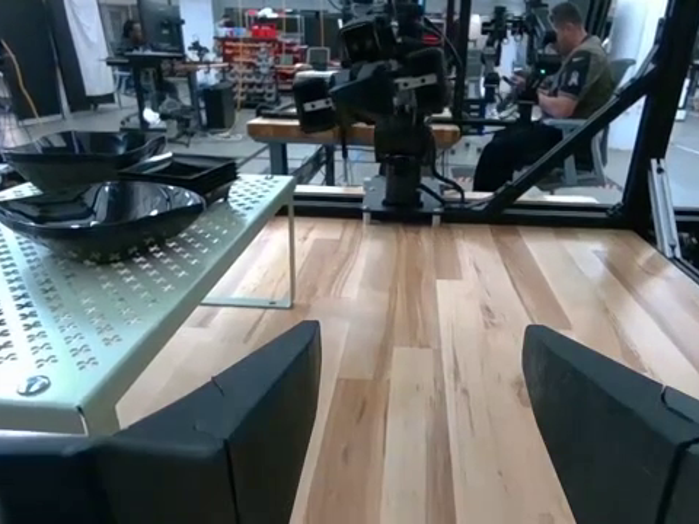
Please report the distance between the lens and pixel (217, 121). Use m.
About 4.868 m.
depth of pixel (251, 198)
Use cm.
About 38.4 cm.
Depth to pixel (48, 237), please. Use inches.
About 9.7 in.
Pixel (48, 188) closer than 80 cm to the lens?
Yes.
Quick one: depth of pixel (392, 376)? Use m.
About 0.391 m.
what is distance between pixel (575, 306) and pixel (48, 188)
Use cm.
About 49.1 cm.
